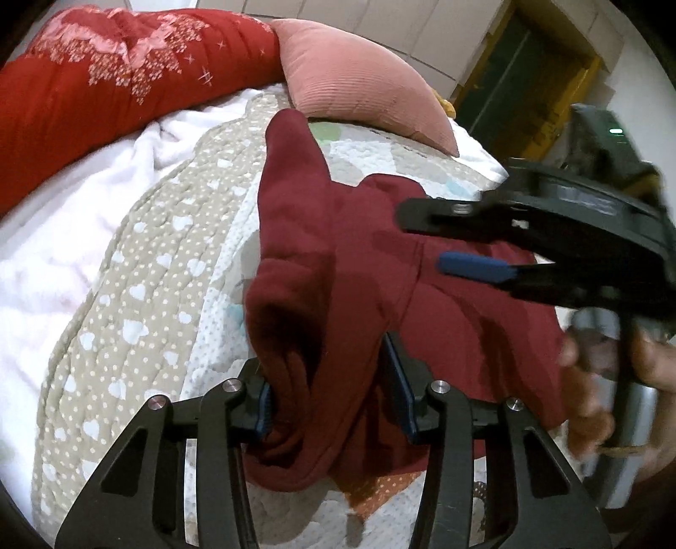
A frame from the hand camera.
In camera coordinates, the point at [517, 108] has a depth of 189.3 centimetres.
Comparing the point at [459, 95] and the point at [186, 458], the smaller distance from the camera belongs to the point at [186, 458].
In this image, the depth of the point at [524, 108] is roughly 178.7 centimetres.
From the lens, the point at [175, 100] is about 25.1 centimetres away.
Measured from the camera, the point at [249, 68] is 35.5 centimetres away.
